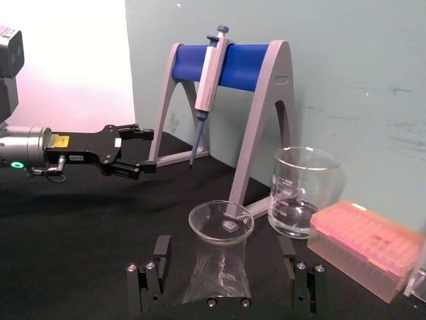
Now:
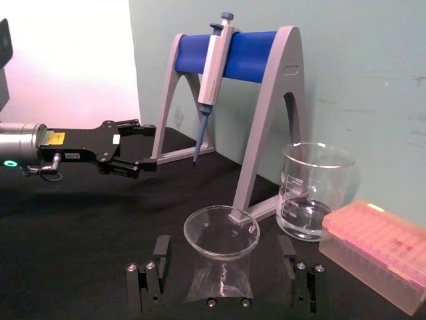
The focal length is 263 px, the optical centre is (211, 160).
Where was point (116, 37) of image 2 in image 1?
[113, 43]
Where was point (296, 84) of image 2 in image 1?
[286, 93]
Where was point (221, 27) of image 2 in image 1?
[217, 39]
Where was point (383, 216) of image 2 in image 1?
[365, 214]
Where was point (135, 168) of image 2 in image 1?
[136, 169]
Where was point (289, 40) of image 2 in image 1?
[279, 53]
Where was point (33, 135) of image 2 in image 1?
[40, 138]
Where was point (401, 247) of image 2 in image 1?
[380, 242]
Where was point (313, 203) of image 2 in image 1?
[302, 204]
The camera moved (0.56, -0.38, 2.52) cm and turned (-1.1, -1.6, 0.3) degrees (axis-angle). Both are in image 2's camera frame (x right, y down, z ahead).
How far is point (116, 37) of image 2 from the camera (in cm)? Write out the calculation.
Same point in image 1: (113, 43)
Lens distortion: small
Without the rotation = (113, 43) rotated by (1.1, 1.6, -0.3) degrees = (120, 39)
Shift in x = 120 - 116 = 4 px, too small to triangulate
Depth by eye ~ 95.9 cm
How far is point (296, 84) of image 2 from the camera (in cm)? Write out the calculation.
Same point in image 1: (286, 93)
Lens distortion: small
Without the rotation = (286, 93) rotated by (1.1, 1.6, -0.3) degrees = (294, 87)
Shift in y = 87 - 84 = 3 px, too small to triangulate
Depth by eye ~ 35.1 cm
